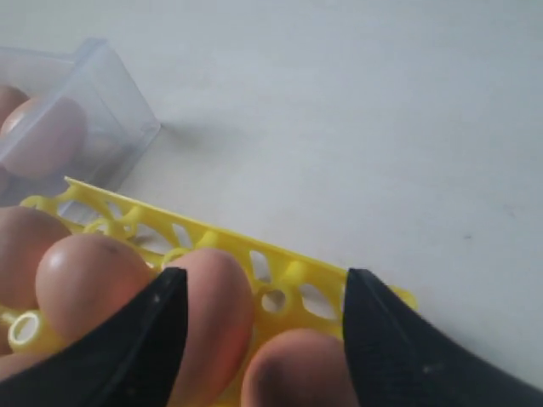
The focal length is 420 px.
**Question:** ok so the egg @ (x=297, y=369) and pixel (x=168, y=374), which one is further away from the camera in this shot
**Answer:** The egg @ (x=297, y=369)

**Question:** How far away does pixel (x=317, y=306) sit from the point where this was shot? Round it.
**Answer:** 8 in

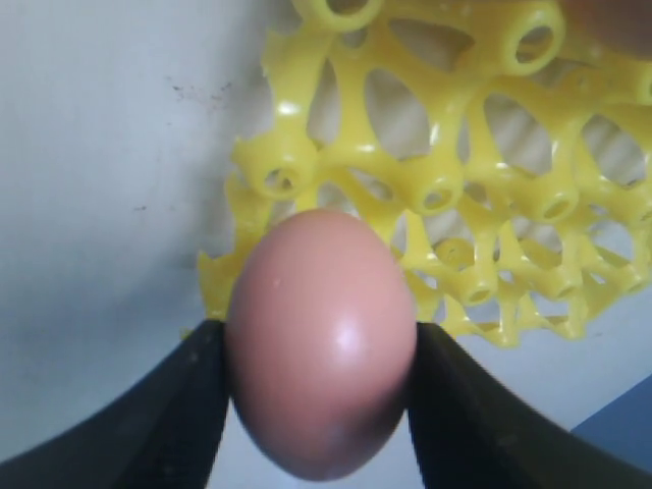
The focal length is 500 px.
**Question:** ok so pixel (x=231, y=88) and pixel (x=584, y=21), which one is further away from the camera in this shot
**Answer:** Pixel (x=231, y=88)

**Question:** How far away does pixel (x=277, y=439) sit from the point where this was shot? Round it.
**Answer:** 4 in

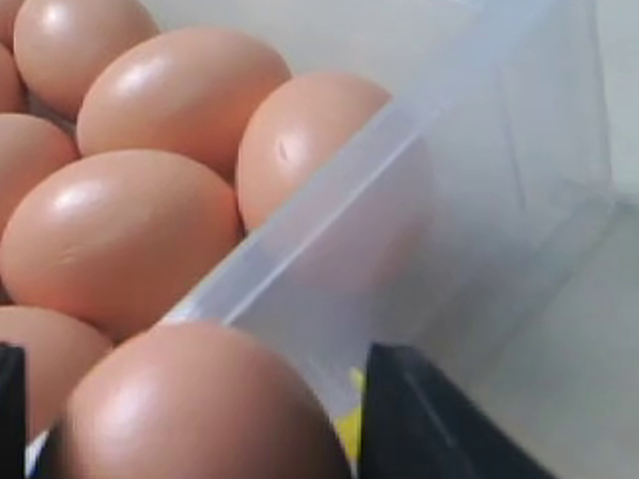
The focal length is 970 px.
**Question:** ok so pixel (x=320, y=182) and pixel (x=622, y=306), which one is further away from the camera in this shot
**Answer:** Pixel (x=622, y=306)

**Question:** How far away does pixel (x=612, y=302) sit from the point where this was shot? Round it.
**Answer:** 9 in

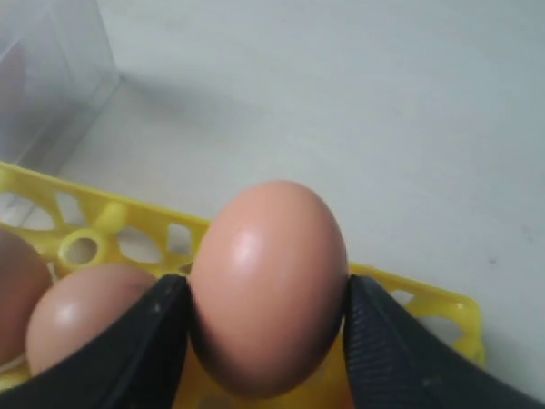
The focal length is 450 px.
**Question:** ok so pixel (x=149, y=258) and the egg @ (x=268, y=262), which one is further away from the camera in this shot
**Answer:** Pixel (x=149, y=258)

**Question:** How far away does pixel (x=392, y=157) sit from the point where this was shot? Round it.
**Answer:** 9 in

